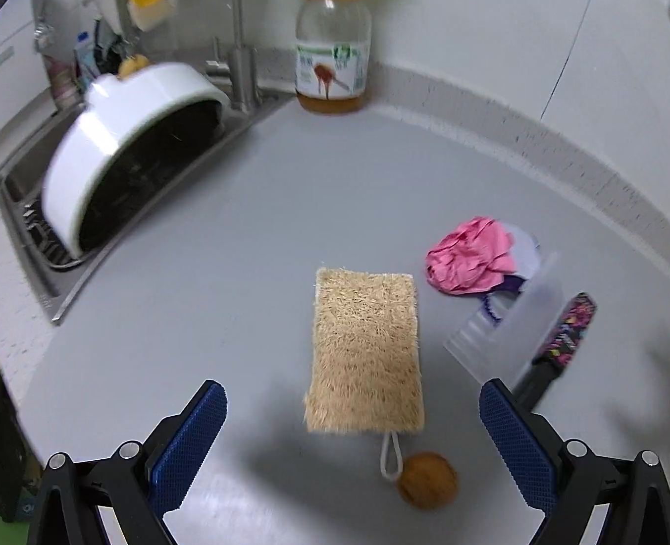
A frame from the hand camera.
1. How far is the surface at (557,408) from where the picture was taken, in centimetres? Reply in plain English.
The distance between the camera and the surface at (557,408) comes out to 15.9 centimeters.
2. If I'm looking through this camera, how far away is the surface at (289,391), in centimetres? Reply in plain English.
Measured from the camera, the surface at (289,391) is 16.8 centimeters away.
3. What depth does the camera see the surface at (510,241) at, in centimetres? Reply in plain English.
The camera sees the surface at (510,241) at a depth of 18.0 centimeters.
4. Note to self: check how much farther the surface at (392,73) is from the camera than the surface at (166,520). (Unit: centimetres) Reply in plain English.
Relative to the surface at (166,520), the surface at (392,73) is further back by 21.8 centimeters.
